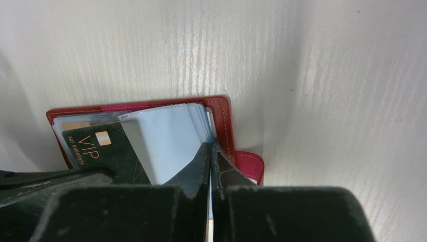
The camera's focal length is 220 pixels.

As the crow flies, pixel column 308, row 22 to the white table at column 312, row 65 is 23 millimeters.
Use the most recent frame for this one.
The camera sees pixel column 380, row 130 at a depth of 124 millimeters.
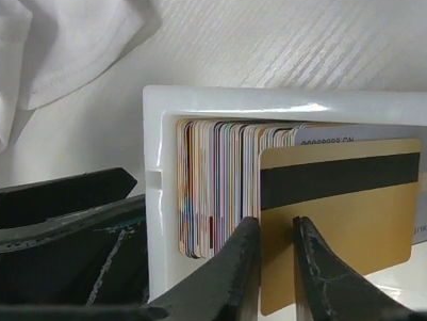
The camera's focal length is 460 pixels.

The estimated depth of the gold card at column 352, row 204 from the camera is 153 millimeters.
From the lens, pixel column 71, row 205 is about 253 millimeters away.
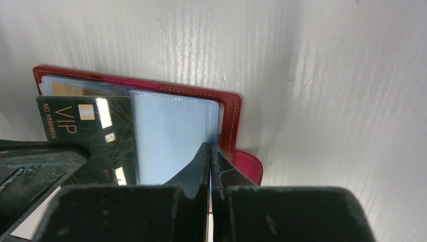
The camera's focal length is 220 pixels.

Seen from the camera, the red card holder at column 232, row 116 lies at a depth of 145 millimeters.
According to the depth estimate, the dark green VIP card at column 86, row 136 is 151 millimeters from the camera.
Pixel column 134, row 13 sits 133 millimeters from the camera.
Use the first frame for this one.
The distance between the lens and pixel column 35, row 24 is 154 millimeters.
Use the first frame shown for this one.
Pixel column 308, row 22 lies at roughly 111 millimeters from the camera.
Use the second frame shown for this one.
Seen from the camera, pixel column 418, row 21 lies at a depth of 198 millimeters.
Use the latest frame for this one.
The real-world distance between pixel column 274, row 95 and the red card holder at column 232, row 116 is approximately 30 millimeters.
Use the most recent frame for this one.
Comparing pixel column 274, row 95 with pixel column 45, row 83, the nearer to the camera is pixel column 274, row 95.
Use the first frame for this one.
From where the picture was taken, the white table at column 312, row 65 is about 119 millimeters away.
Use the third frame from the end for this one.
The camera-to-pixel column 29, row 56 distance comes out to 167 millimeters.
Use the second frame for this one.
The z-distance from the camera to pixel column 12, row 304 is 175 millimeters.
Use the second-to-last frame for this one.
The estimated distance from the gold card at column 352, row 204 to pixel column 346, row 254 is 19 millimeters.
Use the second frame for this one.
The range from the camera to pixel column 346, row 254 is 159 millimeters.
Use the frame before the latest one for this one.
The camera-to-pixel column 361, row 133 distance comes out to 149 millimeters.
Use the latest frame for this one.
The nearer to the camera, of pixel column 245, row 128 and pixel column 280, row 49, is pixel column 280, row 49.
